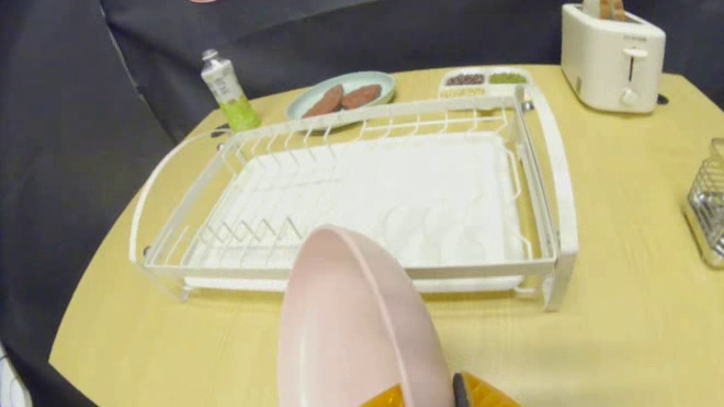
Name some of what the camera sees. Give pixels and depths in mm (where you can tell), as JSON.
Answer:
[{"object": "bottle", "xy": [226, 90], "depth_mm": 566}, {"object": "toaster", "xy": [610, 58], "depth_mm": 339}, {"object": "rack", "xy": [385, 189], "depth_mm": 385}, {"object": "pink plate", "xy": [354, 331]}, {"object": "table", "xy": [672, 365], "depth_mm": 150}]

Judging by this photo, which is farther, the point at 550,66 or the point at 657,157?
the point at 550,66

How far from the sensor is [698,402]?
0.118m

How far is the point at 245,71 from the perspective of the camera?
0.799 meters

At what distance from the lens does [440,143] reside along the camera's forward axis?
42.3 centimetres

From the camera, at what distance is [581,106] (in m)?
0.437

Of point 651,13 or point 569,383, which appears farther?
point 651,13

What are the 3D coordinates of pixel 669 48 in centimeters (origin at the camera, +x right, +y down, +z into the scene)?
(63.8, -44.2, 48.3)

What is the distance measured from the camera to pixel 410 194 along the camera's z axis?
1.202ft

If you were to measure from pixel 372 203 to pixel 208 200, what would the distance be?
26.2 centimetres

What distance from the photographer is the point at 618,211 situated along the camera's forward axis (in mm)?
275

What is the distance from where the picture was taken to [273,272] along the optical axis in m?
0.257

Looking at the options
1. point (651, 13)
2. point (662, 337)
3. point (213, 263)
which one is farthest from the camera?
point (651, 13)

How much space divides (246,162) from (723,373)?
606 millimetres

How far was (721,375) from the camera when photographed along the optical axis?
0.121m

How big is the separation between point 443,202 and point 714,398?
1.066 feet

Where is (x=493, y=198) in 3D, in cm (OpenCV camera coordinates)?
(12.7, -0.8, 33.0)

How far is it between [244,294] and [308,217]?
117 millimetres
